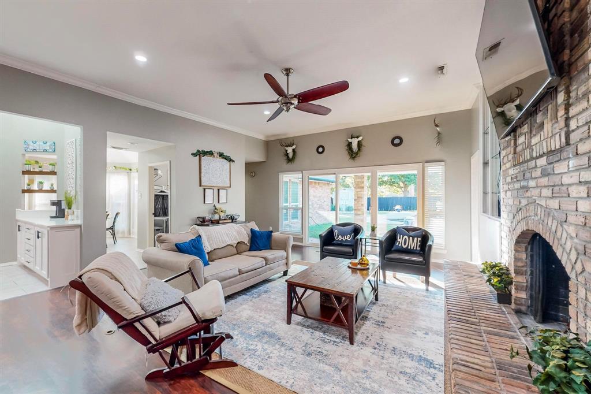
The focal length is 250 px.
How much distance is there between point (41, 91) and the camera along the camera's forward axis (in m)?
3.41

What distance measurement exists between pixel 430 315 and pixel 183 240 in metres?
3.15

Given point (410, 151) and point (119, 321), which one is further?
point (410, 151)

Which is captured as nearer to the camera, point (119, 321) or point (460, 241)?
point (119, 321)

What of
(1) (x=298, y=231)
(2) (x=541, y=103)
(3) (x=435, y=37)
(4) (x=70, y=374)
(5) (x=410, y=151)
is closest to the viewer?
(2) (x=541, y=103)

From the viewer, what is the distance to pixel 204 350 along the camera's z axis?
6.80 feet

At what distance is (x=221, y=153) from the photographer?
19.3ft

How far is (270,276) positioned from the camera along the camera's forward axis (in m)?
3.93

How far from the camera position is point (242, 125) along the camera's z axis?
20.0 feet

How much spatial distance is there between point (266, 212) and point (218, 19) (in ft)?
18.3

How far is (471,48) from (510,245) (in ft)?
7.28

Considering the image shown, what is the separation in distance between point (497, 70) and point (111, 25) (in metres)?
3.47

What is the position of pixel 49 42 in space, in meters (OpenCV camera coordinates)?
(-2.69, -1.69, 2.77)

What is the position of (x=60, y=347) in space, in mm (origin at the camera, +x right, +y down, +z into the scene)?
(-2076, 1331, 2236)

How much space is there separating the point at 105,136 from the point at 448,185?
6.16 metres

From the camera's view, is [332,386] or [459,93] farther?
[459,93]

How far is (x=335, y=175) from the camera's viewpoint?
635 cm

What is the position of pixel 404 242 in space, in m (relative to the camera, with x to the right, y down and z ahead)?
(1.75, 0.74, 4.05)

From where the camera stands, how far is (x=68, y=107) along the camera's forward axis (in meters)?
3.64

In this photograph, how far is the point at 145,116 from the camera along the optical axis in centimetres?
455

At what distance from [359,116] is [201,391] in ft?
17.2

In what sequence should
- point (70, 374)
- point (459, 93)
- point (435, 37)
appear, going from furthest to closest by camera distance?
point (459, 93) → point (435, 37) → point (70, 374)

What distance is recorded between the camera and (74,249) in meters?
3.81
